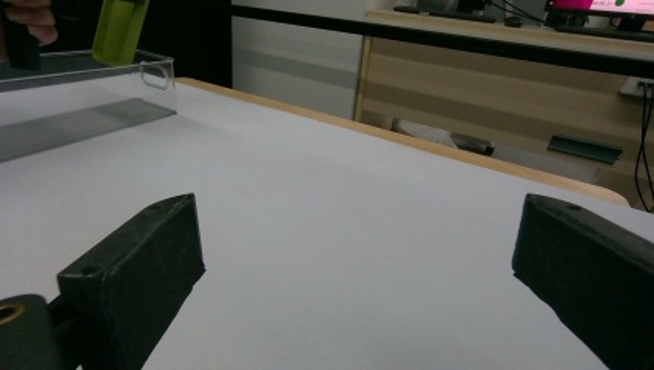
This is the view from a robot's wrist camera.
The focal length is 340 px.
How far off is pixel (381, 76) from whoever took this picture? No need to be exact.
approx. 1488mm
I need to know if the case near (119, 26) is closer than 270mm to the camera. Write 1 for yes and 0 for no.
0
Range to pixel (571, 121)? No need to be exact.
approx. 1215mm
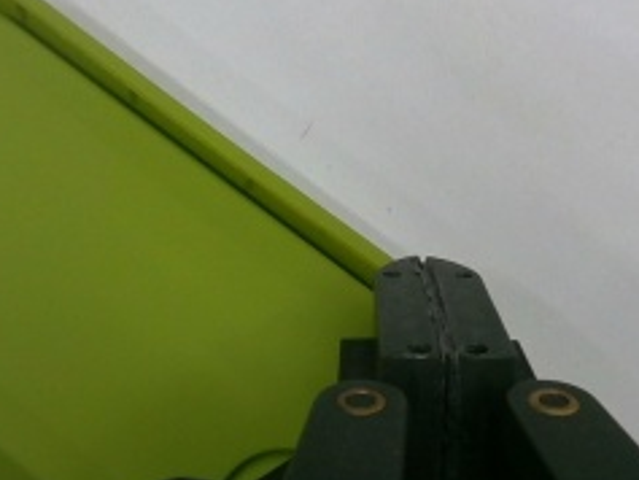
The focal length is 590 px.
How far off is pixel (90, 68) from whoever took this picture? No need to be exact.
approx. 132mm
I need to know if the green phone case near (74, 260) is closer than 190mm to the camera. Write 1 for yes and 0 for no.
1
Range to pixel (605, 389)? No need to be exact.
approx. 116mm
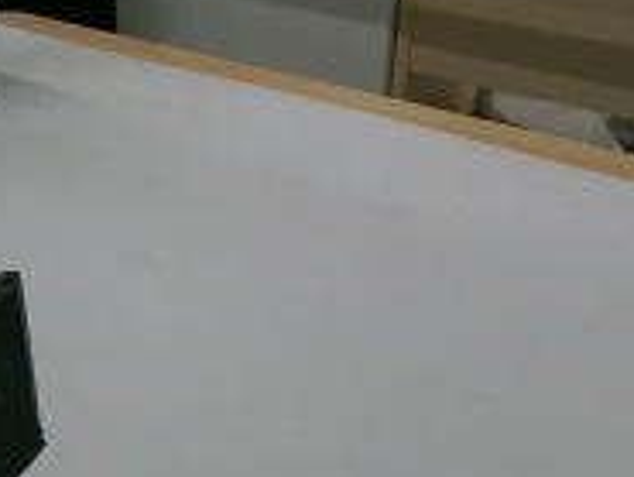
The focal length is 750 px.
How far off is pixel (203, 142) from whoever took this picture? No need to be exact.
approx. 421mm
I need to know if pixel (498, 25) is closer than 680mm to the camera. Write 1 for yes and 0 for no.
0
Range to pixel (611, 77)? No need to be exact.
approx. 1402mm
